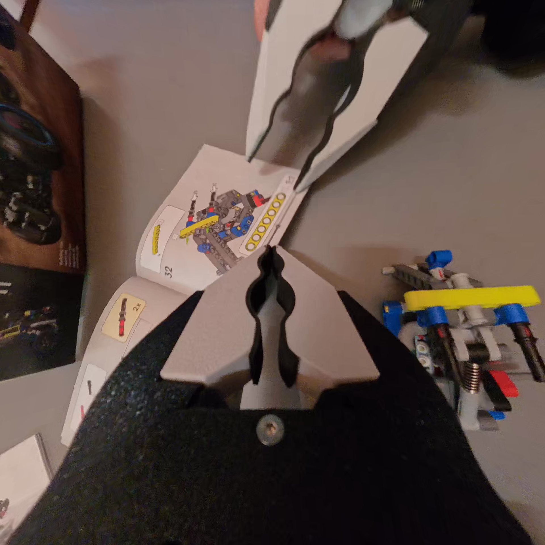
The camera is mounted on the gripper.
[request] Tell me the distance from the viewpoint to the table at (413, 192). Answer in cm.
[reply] 18.1 centimeters
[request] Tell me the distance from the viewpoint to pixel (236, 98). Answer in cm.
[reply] 20.9 centimeters
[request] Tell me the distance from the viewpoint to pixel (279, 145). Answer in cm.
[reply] 19.8 centimeters
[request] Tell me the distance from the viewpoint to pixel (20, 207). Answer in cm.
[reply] 15.0 centimeters
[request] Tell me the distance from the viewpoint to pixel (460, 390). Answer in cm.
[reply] 12.0 centimeters
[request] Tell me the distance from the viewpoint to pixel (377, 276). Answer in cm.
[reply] 17.2 centimeters
